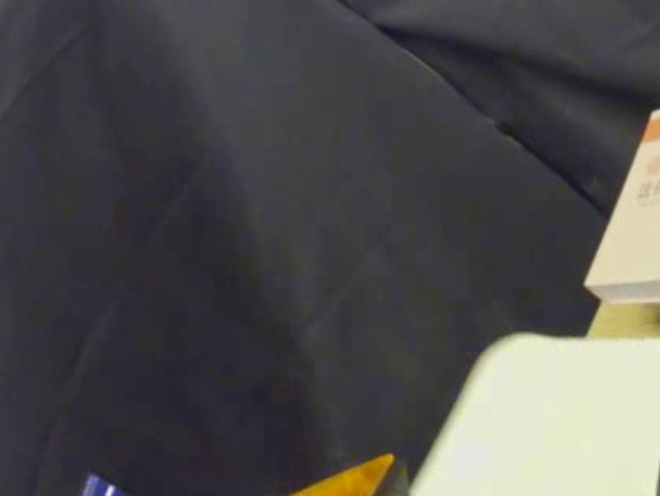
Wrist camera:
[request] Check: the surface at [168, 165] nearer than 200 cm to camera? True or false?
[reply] true
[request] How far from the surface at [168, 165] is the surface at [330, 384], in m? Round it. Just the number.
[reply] 0.48
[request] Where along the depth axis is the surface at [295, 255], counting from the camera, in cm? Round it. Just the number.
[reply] 82
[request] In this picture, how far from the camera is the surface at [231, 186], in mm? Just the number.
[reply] 810
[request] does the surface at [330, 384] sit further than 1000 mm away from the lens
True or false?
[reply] false
